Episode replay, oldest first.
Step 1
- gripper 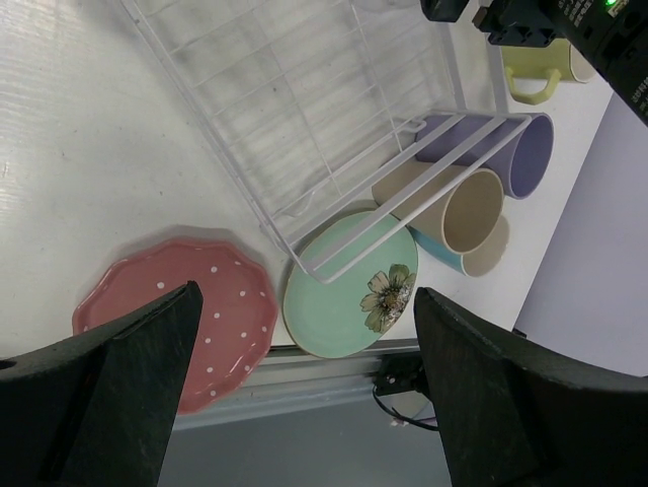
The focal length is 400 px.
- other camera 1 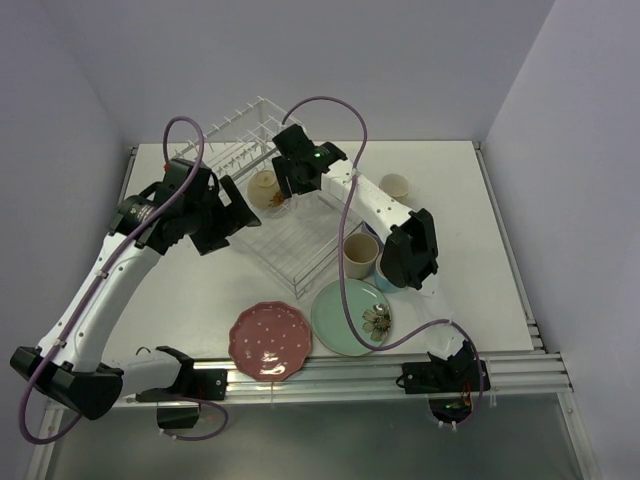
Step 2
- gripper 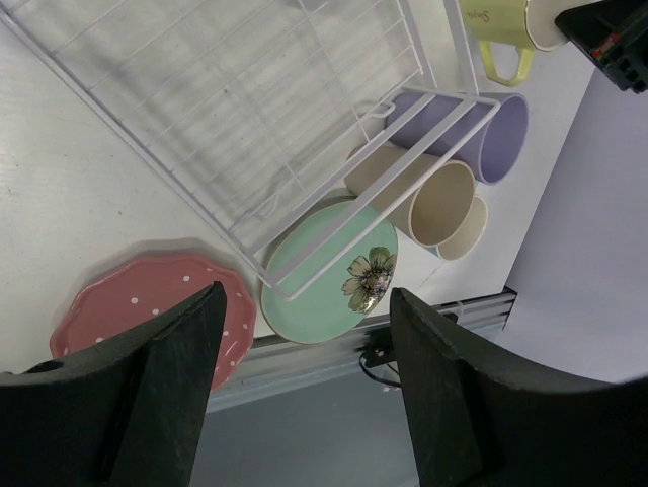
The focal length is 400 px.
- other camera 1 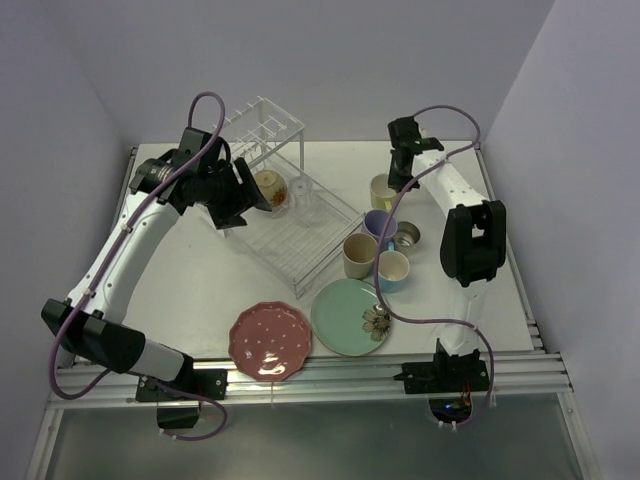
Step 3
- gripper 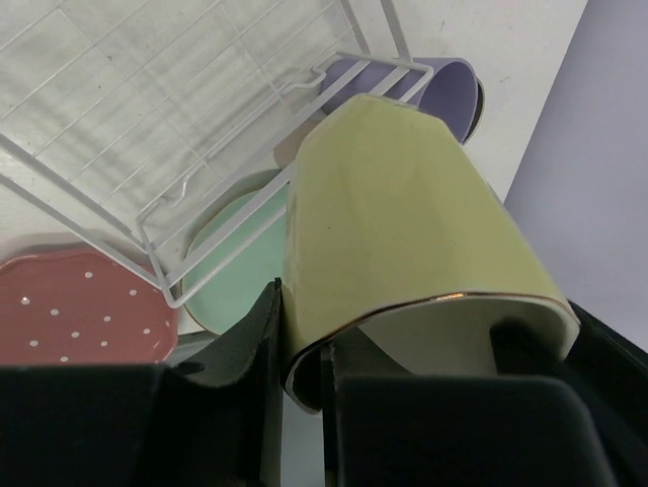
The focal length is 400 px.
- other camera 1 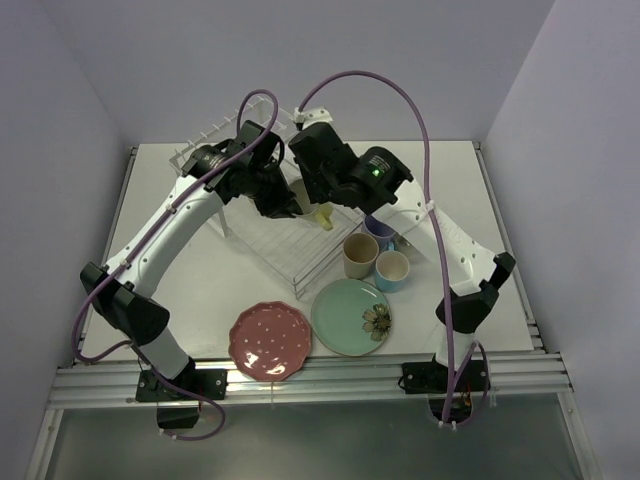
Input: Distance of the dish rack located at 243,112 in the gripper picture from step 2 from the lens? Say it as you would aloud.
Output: fourteen inches
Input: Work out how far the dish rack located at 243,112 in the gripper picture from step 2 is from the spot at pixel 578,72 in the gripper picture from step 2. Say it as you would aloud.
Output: twenty-two inches
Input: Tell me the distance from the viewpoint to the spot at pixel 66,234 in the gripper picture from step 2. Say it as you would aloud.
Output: thirteen inches
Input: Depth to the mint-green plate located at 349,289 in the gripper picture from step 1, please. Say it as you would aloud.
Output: twenty inches
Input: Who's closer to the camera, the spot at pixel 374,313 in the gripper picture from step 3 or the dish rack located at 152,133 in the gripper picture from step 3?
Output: the spot at pixel 374,313 in the gripper picture from step 3
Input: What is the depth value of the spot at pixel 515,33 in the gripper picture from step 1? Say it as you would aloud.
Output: nine inches
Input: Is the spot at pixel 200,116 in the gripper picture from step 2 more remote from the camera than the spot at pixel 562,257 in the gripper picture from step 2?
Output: no
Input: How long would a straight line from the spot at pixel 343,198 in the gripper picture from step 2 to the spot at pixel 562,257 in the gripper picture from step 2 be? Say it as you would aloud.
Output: twenty inches
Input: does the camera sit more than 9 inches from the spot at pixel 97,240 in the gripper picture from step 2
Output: yes
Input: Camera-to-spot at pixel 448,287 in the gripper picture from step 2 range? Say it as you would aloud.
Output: twenty-seven inches
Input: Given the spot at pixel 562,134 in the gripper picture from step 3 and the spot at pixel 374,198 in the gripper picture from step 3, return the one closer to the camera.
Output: the spot at pixel 374,198 in the gripper picture from step 3
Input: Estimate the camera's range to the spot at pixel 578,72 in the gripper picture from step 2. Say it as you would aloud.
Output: twenty-four inches
